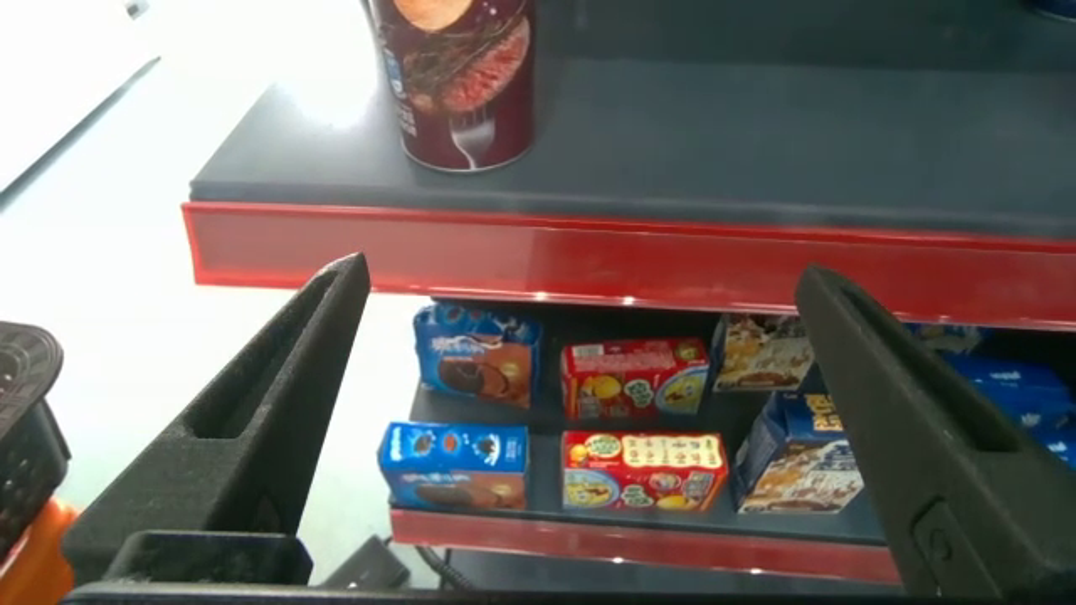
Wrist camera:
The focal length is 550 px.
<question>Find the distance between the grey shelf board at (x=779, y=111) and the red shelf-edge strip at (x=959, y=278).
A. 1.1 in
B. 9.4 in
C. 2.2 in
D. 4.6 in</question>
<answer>D</answer>
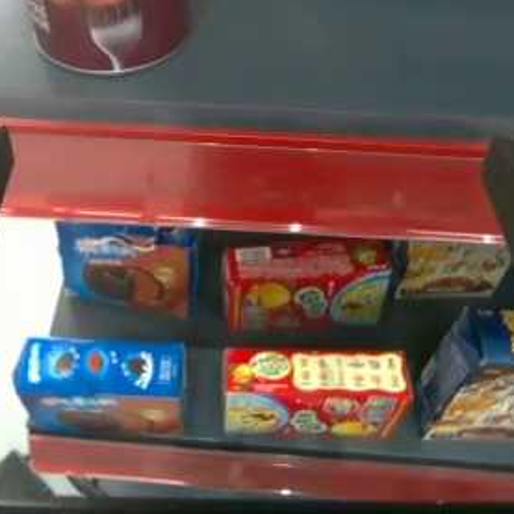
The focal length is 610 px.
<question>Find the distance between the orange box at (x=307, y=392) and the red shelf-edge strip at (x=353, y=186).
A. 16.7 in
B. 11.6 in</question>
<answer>B</answer>
